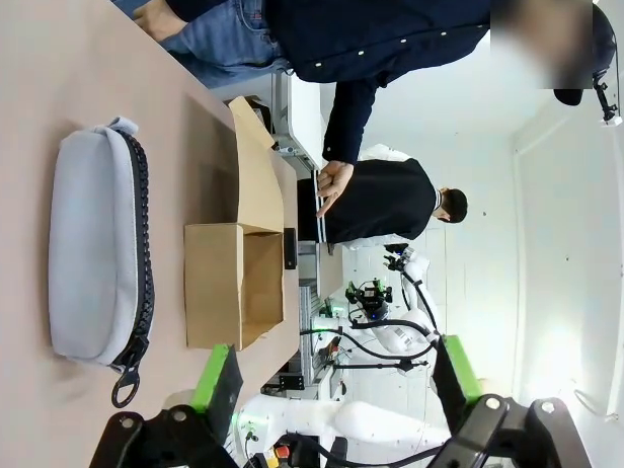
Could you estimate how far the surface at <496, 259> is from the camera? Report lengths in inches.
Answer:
~126.9 inches
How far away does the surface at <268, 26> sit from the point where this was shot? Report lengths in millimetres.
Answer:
~609 millimetres
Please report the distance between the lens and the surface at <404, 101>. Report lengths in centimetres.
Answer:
~275.3 centimetres
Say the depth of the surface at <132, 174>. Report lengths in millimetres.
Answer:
~280 millimetres
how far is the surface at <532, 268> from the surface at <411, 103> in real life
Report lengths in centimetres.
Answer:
~185.7 centimetres
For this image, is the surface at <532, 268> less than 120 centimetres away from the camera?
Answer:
nope
